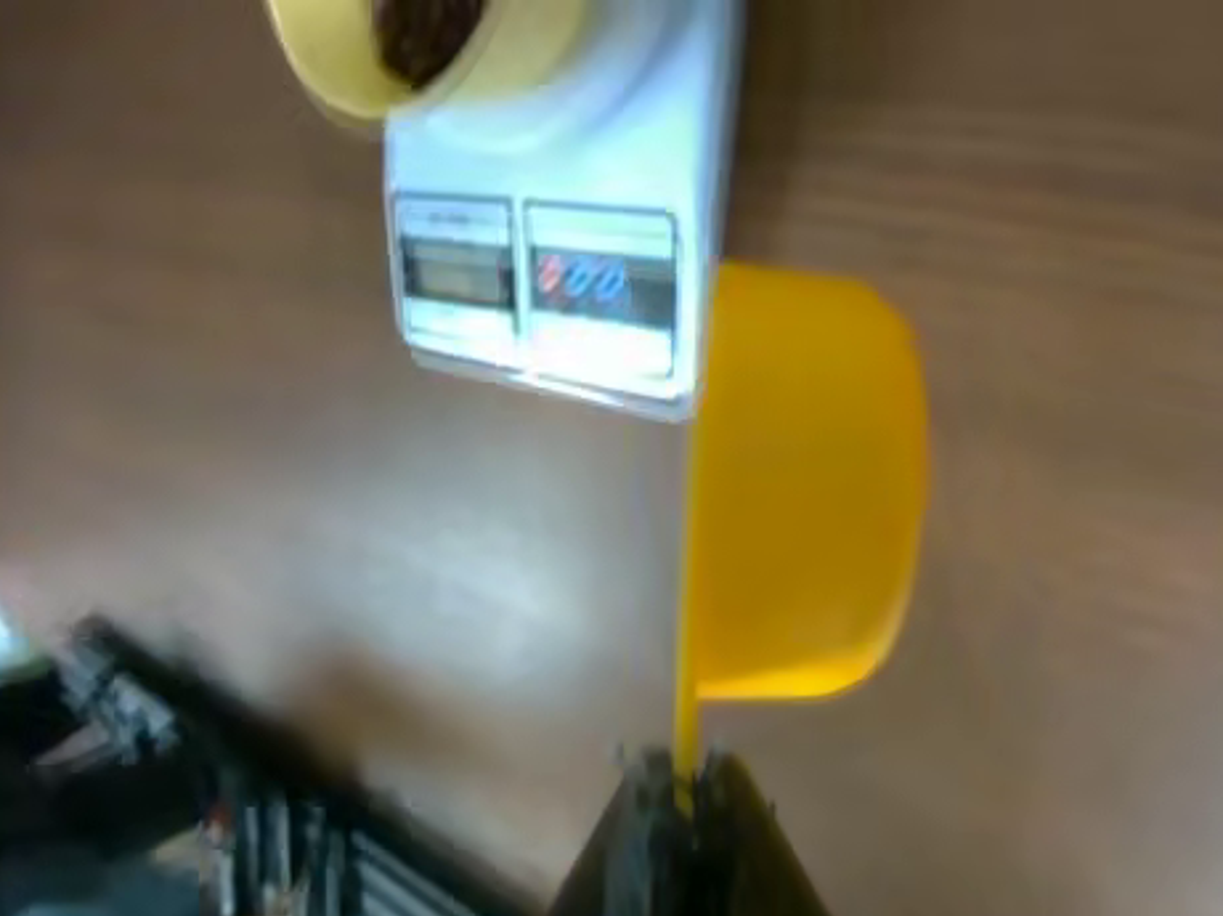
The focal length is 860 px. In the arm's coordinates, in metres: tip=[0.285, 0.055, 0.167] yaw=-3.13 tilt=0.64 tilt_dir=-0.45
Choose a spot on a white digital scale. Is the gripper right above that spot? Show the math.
White digital scale: pixel (558, 184)
Spot straight below the gripper: (1060, 514)
Error right in the image ≈ -0.167 m
Error up in the image ≈ 0.101 m
Image right, in the arm's axes = (cos(yaw), sin(yaw)) = (cos(-3.13), sin(-3.13)) = (-1.000, -0.012)
Image up, in the arm's axes = (-sin(yaw), cos(yaw)) = (0.012, -1.000)
Move = error right × image right + error up × image up = -0.167 × (-1.000, -0.012) + 0.101 × (0.012, -1.000) = (0.168, -0.099) m
Target = tip + move = (0.285, 0.055) + (0.168, -0.099) = (0.453, -0.044) m
Distance to move = √(0.168² + (-0.099)²) = 0.195 m
Lined up (within 0.02 m)? 0.195 ≥ 0.02, so no
